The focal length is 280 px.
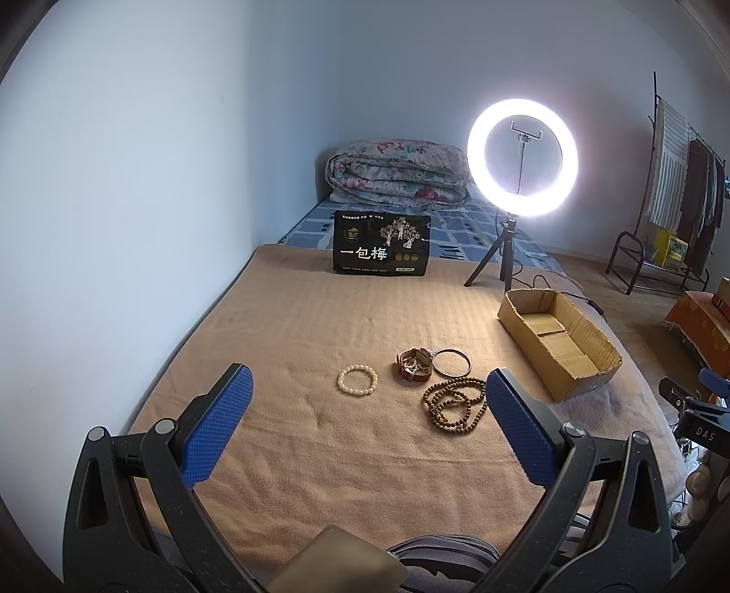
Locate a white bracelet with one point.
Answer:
[357, 380]

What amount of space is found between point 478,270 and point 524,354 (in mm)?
264

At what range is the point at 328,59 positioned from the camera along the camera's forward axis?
1.085 meters

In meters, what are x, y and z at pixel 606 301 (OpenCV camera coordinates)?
(1.455, 0.083, 1.240)

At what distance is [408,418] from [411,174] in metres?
1.148

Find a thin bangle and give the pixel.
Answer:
[451, 361]

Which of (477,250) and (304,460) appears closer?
(304,460)

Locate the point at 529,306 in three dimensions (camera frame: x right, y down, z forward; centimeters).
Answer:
(37.1, 4.2, 56.1)

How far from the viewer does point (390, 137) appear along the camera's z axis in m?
1.560

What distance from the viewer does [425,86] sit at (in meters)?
1.363

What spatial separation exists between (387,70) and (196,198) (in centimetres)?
151.2

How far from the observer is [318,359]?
0.445 metres

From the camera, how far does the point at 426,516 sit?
23.5 centimetres

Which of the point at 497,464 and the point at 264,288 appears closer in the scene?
the point at 497,464

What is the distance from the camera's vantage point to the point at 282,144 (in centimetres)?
81.9

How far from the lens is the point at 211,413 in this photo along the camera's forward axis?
0.075 m

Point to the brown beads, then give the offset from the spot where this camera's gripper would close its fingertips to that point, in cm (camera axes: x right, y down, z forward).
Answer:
[454, 404], offset (13.0, 13.7, 24.5)

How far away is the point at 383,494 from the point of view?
0.858ft

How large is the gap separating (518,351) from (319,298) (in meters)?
0.421

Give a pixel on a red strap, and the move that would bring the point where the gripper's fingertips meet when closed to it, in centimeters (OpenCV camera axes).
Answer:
[413, 365], offset (7.6, 9.0, 30.7)

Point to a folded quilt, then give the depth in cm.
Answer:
[397,171], 123.9 cm

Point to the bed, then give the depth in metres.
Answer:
(297,329), 0.505 metres

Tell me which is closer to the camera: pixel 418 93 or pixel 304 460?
pixel 304 460
